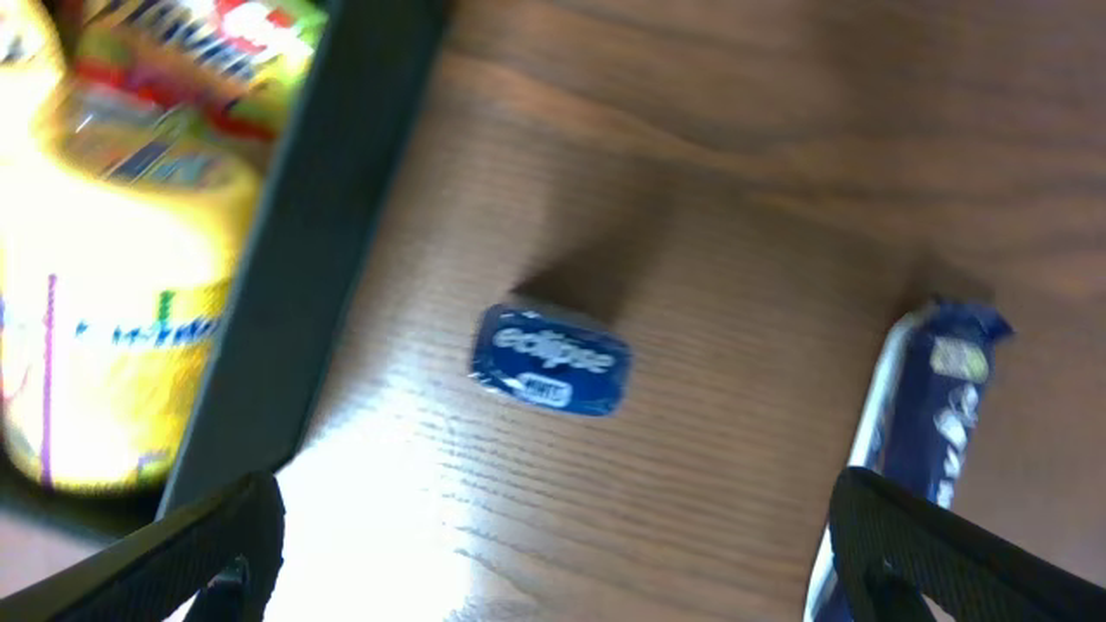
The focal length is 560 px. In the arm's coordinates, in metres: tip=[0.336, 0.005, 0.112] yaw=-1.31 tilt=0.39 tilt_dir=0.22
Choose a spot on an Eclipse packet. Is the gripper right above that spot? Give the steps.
Eclipse packet: pixel (550, 361)
Spot straight below the gripper: (543, 385)
Error right in the image ~ 0.001 m
Error up in the image ~ 0.020 m
Image right, in the arm's axes = (cos(yaw), sin(yaw)) = (cos(-1.31), sin(-1.31)) = (0.258, -0.966)
Image up, in the arm's axes = (-sin(yaw), cos(yaw)) = (0.966, 0.258)
Move = error right * image right + error up * image up = 0.001 * (0.258, -0.966) + 0.020 * (0.966, 0.258) = (0.020, 0.004) m
New position = tip + move = (0.336, 0.005) + (0.020, 0.004) = (0.356, 0.009) m
Length of the move = sqrt(0.020**2 + 0.004**2) = 0.02040 m
Lined up (within 0.02 m)? 0.02040 >= 0.02, so no
